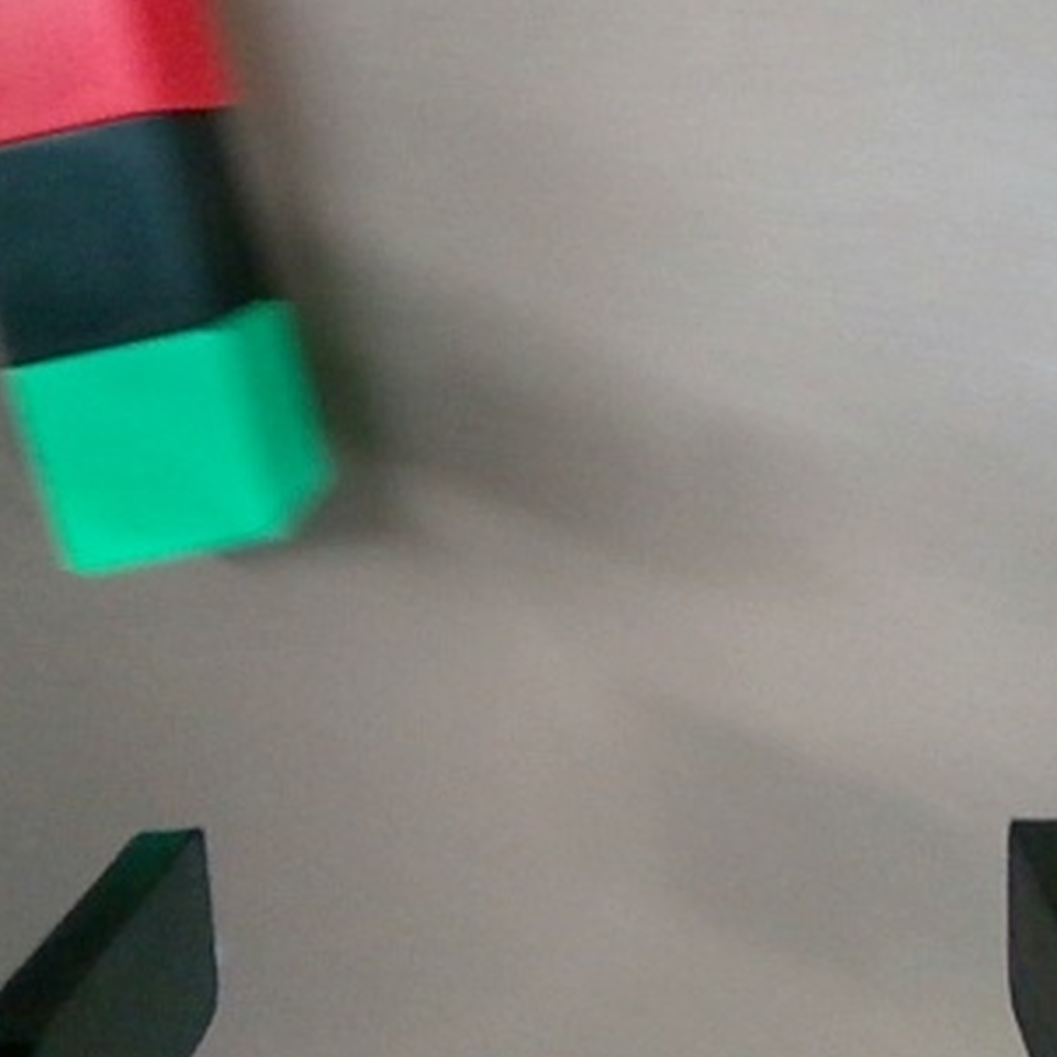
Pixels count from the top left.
required jaw opening for the green cube: 47 mm
depth of the green cube: 220 mm
